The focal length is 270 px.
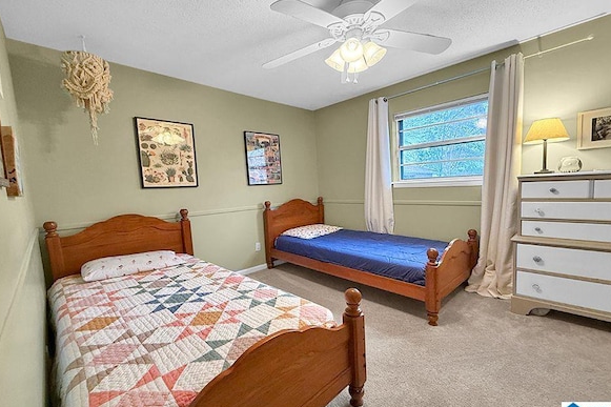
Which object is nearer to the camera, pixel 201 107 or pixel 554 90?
pixel 554 90

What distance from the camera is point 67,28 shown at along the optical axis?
6.34ft

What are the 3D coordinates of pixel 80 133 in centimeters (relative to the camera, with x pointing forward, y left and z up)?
(235, 197, 62)

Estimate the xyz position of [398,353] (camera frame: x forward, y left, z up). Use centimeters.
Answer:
(184, -64, -104)

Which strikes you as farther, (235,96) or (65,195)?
(235,96)

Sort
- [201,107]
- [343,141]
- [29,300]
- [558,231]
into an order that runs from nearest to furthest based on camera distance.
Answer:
[29,300]
[558,231]
[201,107]
[343,141]

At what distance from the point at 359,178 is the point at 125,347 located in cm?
327

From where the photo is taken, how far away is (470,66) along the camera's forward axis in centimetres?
277

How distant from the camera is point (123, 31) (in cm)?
199

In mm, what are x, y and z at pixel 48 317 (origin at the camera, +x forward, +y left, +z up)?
(1955, 1895, -839)

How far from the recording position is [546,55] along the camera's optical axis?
2385 millimetres

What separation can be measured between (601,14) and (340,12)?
2069 mm

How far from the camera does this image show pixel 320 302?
266 cm

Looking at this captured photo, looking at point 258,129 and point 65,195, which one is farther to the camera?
point 258,129

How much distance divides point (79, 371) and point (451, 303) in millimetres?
2709

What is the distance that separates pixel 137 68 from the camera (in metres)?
2.62

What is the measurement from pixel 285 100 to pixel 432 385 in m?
3.51

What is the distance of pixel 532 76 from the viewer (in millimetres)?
2464

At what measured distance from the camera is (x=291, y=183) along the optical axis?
402 centimetres

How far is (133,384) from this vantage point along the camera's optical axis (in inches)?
37.1

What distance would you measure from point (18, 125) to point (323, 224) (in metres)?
3.46

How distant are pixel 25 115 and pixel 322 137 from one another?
10.8ft

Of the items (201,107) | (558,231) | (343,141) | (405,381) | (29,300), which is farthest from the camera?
(343,141)
